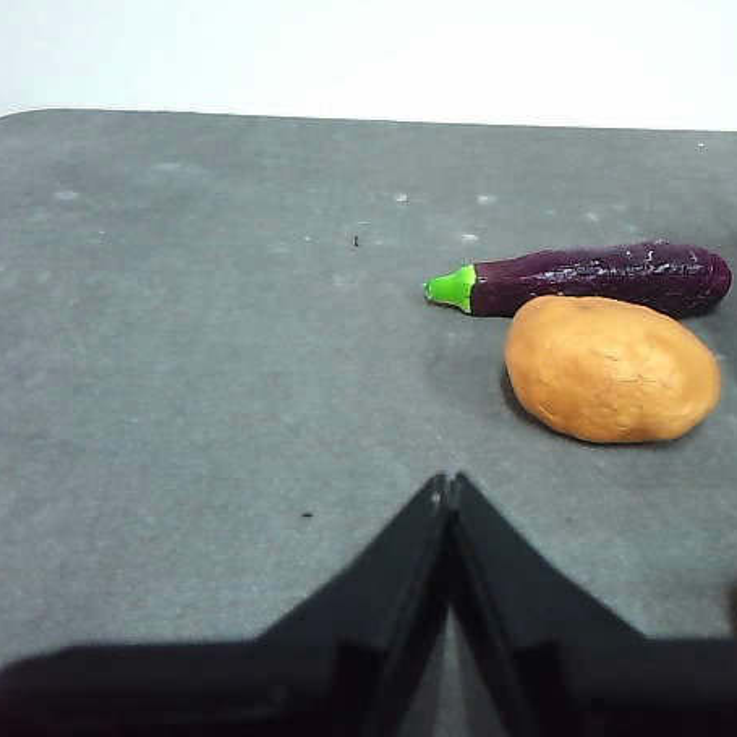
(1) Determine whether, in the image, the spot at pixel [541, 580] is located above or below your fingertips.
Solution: below
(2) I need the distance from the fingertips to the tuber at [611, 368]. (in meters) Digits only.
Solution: 0.179
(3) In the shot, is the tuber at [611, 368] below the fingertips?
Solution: no
